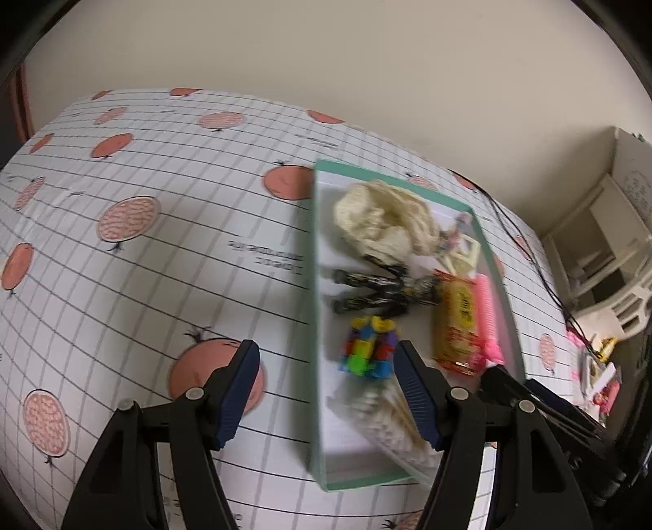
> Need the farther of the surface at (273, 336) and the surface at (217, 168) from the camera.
surface at (217, 168)
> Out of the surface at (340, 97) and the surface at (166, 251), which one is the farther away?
surface at (340, 97)
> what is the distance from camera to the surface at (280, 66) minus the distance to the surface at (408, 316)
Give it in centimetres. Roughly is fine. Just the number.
13
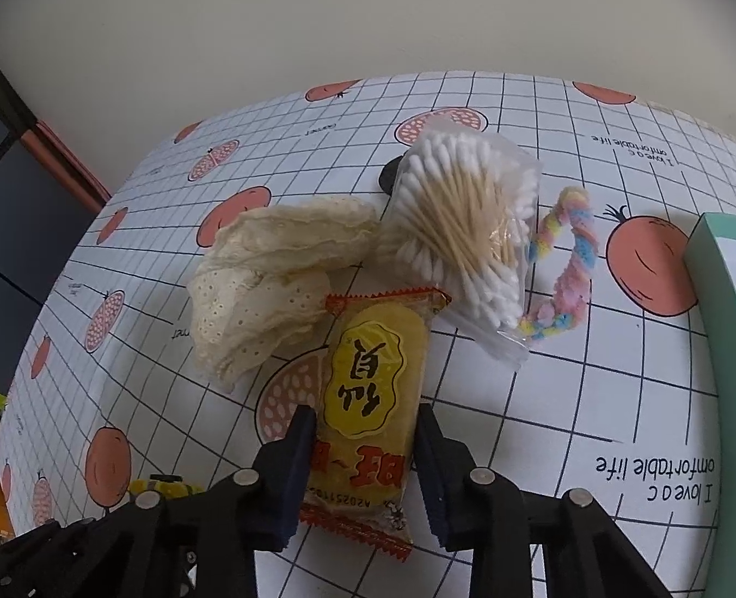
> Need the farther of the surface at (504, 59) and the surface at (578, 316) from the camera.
surface at (504, 59)
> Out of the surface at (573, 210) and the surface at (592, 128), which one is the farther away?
surface at (592, 128)
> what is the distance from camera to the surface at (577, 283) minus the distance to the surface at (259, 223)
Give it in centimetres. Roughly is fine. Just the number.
-5
